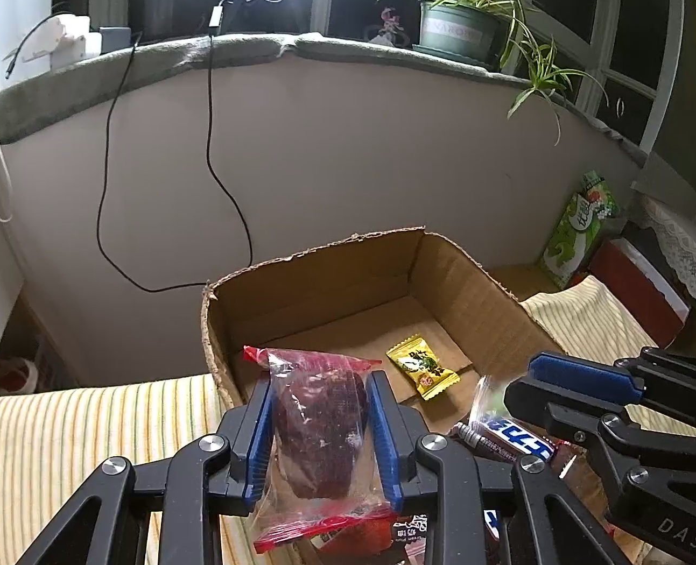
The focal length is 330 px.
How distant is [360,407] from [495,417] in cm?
11.7

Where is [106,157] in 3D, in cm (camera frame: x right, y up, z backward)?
(-29.8, 16.2, -31.1)

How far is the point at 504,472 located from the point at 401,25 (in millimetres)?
1230

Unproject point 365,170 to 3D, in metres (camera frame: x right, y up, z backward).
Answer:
(0.028, 0.167, -0.476)

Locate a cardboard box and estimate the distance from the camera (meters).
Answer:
(469,275), 0.217 meters

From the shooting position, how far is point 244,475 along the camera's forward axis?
6.6 centimetres

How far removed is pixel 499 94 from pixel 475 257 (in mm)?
367

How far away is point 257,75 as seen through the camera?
331 millimetres

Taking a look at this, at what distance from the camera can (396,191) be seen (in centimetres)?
52.1

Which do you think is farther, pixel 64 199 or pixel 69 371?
pixel 69 371

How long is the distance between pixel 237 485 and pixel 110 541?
34 mm

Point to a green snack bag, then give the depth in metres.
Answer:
(580,228), 0.666 metres

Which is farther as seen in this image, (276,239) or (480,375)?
(276,239)

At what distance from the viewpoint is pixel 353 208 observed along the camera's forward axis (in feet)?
1.691

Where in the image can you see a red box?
[641, 286]

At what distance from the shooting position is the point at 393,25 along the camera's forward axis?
862 millimetres

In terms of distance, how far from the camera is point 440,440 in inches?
3.03

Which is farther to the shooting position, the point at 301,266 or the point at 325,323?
the point at 325,323

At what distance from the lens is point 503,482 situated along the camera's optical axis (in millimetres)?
65

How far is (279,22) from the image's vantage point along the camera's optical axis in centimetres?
83.1
